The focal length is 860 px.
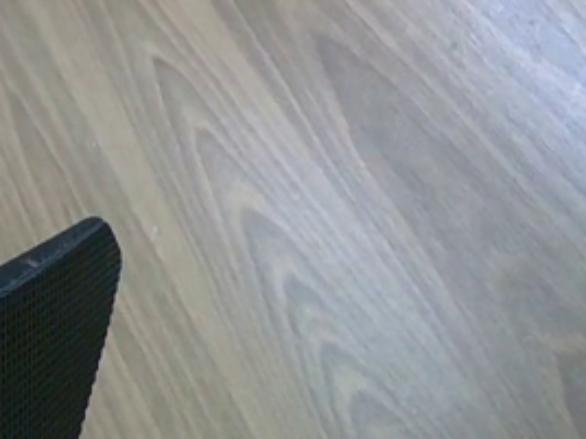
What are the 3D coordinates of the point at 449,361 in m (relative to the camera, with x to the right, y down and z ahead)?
(0.054, 0.048, 0.297)

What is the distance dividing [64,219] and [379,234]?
0.156m

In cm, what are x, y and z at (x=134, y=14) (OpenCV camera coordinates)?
(-7.4, -9.6, 40.4)

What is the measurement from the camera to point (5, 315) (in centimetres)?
11.4

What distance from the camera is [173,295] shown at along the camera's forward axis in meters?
0.362

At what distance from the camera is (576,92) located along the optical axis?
29.0 centimetres

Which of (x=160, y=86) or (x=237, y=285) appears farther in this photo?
(x=160, y=86)

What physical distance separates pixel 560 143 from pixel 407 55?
0.072 m

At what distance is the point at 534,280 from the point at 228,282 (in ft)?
0.404

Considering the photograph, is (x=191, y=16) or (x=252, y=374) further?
(x=191, y=16)

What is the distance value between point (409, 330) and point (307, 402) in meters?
0.047

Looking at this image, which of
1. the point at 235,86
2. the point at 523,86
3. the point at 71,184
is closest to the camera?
the point at 523,86

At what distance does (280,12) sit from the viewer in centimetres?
36.2

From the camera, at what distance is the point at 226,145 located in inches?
14.28

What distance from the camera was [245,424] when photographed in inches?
13.12

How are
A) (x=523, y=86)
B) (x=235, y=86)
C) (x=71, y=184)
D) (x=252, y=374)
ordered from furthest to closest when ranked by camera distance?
(x=71, y=184) > (x=235, y=86) > (x=252, y=374) > (x=523, y=86)

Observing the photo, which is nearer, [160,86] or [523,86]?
[523,86]

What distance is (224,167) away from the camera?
1.185ft

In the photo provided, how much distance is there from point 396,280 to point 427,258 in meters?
0.014

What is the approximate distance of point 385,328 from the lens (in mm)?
311

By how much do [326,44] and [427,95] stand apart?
52 mm

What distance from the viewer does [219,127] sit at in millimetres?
366

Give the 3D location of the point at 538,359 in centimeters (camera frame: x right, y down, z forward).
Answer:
(8.1, 4.6, 28.2)
